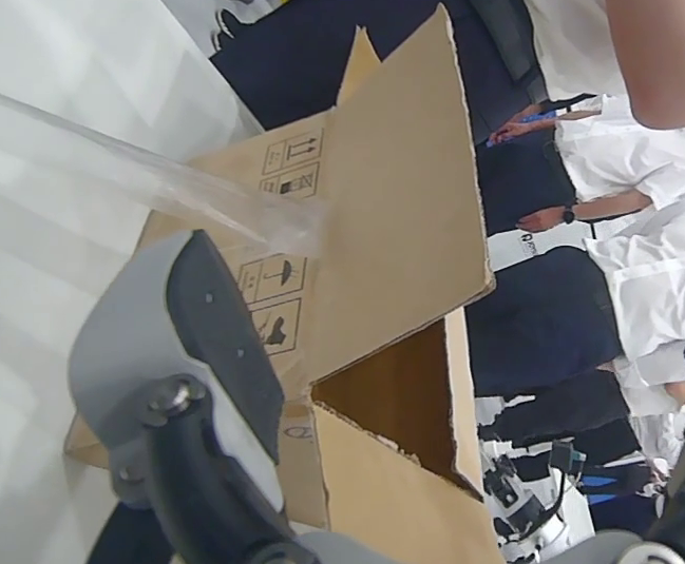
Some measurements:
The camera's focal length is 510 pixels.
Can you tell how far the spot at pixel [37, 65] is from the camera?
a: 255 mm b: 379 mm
b
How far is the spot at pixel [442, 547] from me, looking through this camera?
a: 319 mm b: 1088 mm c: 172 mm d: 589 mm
a
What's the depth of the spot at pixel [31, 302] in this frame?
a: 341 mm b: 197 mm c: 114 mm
a
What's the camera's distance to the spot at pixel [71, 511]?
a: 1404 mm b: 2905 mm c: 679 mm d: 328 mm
d
